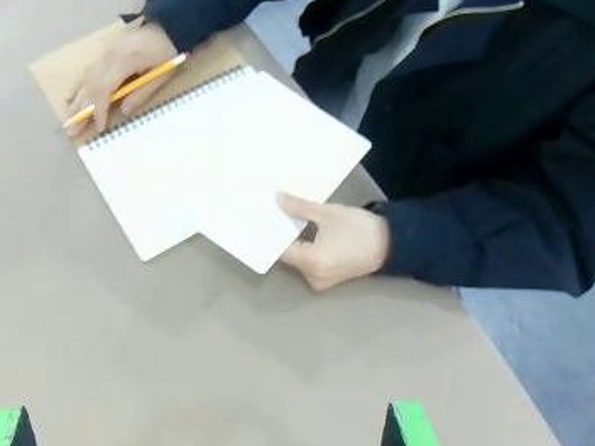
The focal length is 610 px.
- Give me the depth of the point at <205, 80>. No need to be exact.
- 26 inches
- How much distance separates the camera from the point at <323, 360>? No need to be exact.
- 22 inches
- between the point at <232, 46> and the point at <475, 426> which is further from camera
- the point at <232, 46>
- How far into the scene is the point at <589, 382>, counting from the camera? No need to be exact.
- 60 inches
